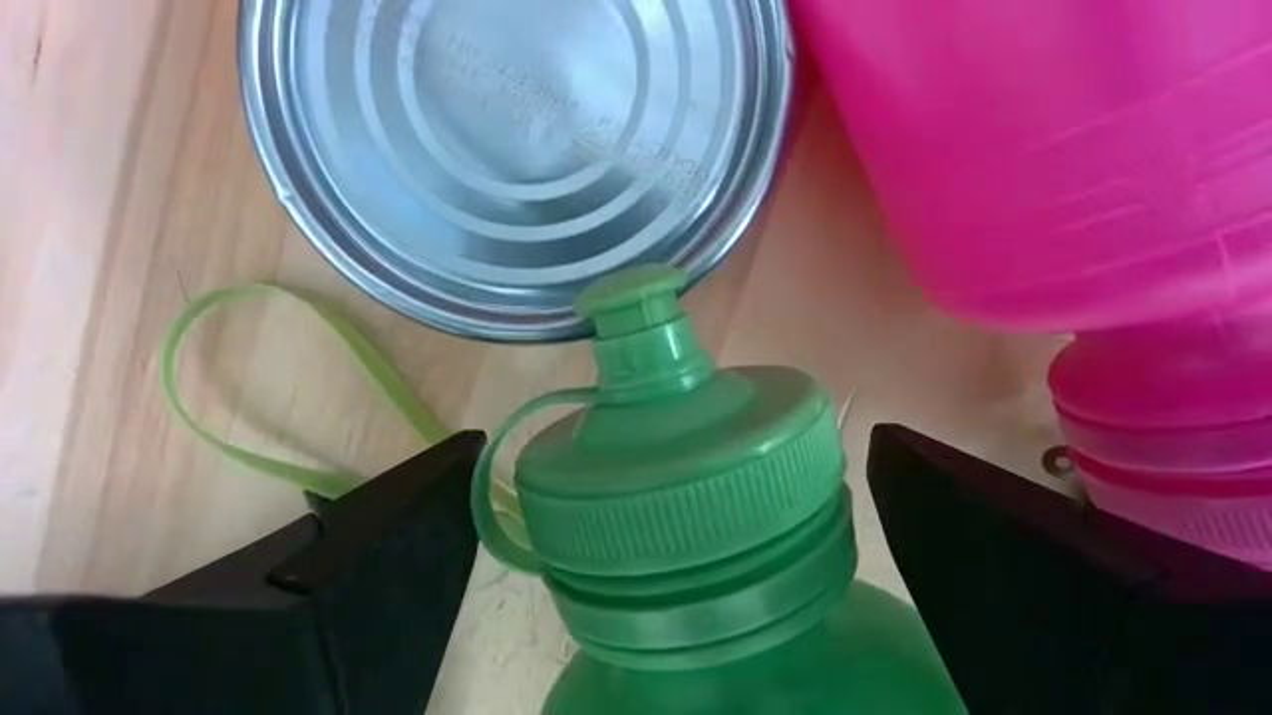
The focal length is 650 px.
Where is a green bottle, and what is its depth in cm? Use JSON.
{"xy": [686, 487], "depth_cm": 8.6}
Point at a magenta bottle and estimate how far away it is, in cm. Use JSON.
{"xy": [1036, 161], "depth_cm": 8.5}
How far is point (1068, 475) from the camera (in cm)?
14.3
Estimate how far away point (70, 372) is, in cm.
12.9
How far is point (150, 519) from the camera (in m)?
0.134
